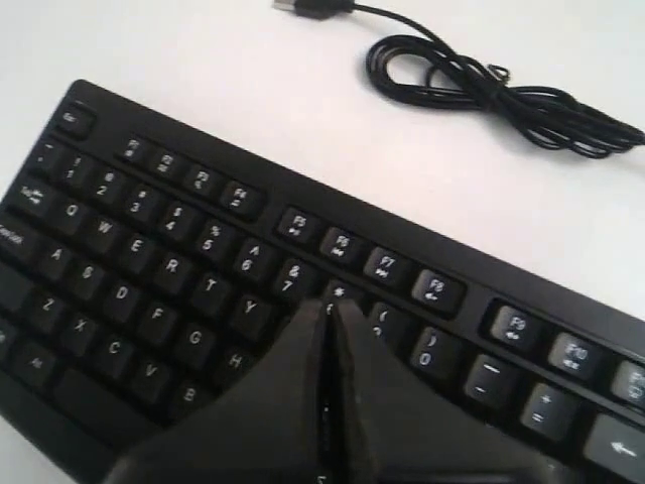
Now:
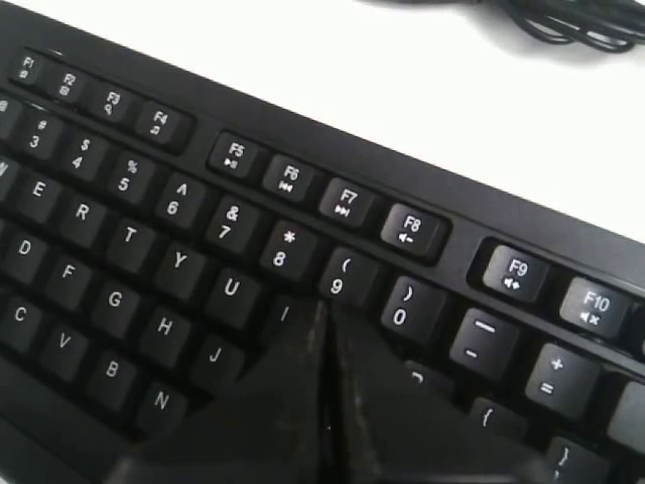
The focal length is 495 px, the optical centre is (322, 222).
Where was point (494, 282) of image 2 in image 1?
[499, 334]
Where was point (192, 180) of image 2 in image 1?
[263, 244]
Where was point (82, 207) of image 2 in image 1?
[174, 260]
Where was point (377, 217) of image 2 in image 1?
[409, 279]
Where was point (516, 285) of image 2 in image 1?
[516, 337]
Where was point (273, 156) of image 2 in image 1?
[329, 228]
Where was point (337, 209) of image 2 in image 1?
[377, 271]
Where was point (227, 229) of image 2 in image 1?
[289, 284]
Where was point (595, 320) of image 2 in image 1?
[575, 366]
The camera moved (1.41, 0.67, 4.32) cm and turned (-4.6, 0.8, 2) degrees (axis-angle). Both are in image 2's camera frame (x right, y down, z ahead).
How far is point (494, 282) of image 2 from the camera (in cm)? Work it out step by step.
Match in image 1: (499, 334)
Lens distortion: small
Corrected for the turn = (499, 334) rotated by (4.6, -0.8, -2) degrees = (492, 286)
Parallax in y = 286 - 282 = 4 px, too small to triangulate
Depth ~ 12.7 cm
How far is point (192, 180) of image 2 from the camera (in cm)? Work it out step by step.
Match in image 1: (263, 244)
Lens distortion: small
Corrected for the turn = (263, 244) rotated by (4.6, -0.8, -2) degrees = (256, 206)
Parallax in x = 256 - 192 = 64 px
Pixels from centre = 256 - 322 = -66 px
Depth = (focal length * move right - pixels from centre * move ahead) / parallax = (495 * 1.41 - (-66) * 4.32) / 64 = (697.95 - (-285.12)) / 64 = 983.07 / 64 = 15.4 cm
